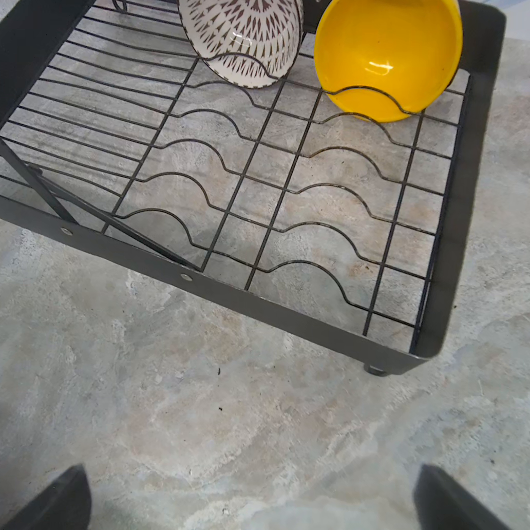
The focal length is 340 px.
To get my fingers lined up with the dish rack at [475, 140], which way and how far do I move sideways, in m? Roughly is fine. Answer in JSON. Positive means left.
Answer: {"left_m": -0.16}
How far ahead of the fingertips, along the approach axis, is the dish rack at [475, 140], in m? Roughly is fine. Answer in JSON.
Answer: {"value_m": 0.20}
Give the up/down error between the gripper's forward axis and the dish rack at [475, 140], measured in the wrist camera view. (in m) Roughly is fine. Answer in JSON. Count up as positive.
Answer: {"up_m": 0.07}
